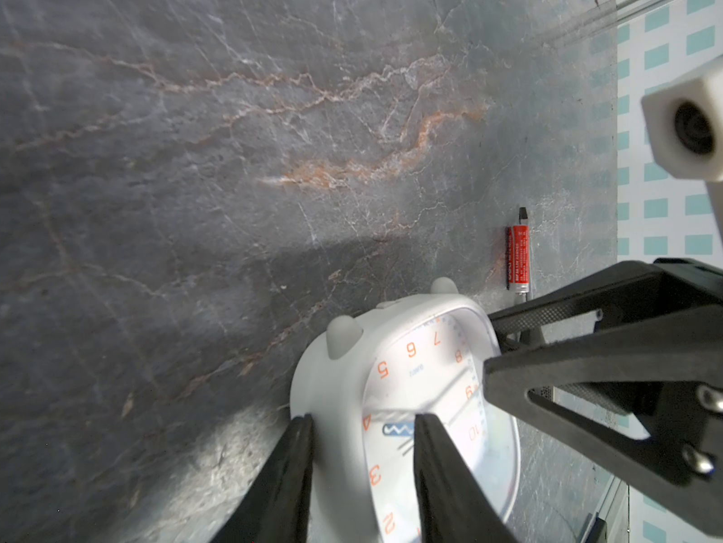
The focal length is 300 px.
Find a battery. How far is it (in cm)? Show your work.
Pixel: (519, 232)
Endpoints: (517, 224), (518, 293)
Span in the image = sqrt((518 - 517)^2 + (293 - 224)^2) = 69 px
Physical span: about 5.0 cm
Distance = focal length * physical span / span in the image = 300 * 5.0 / 69 = 21.7 cm
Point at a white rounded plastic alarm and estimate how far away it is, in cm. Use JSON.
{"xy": [432, 332], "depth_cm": 13.5}
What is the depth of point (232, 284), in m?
0.103
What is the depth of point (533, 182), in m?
0.269
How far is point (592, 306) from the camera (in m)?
0.138
